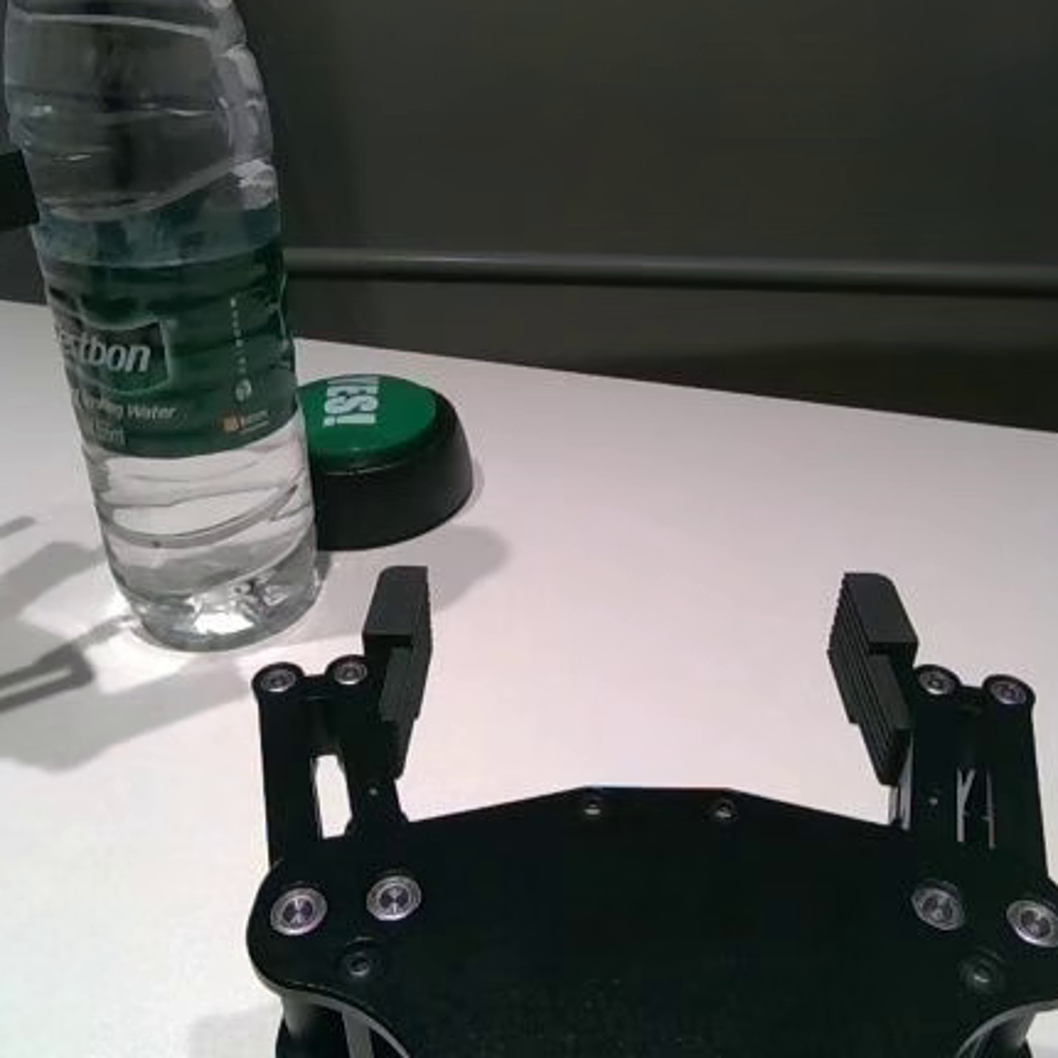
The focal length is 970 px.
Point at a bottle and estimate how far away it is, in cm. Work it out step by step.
Pixel: (166, 296)
Edge pixels: (44, 282), (282, 231)
Size in pixels = √((282 - 44)² + (282 - 231)²) = 243 px
Physical size ≈ 6.1 cm
Distance = focal length · physical size / size in pixels = 970 · 6.1 / 243 = 24.3 cm
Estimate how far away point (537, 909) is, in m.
0.100
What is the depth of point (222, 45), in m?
0.234
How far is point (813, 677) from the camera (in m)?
0.290
